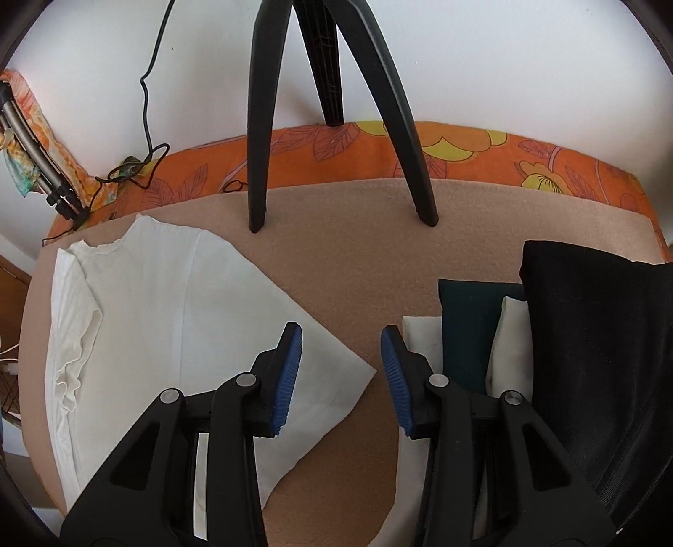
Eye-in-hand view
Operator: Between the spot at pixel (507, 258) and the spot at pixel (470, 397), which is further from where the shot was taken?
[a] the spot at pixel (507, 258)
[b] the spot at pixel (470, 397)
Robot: [a] the spot at pixel (507, 258)
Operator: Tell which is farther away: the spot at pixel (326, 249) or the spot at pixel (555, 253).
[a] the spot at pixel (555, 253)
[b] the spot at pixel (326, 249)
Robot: [b] the spot at pixel (326, 249)
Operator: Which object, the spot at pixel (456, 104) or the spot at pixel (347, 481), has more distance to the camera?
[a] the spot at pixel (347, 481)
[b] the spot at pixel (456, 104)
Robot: [b] the spot at pixel (456, 104)
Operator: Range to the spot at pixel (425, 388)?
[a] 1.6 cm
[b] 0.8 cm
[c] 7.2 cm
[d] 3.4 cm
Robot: [c] 7.2 cm
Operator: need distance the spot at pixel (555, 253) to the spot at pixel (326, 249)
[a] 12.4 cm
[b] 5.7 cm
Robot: [a] 12.4 cm
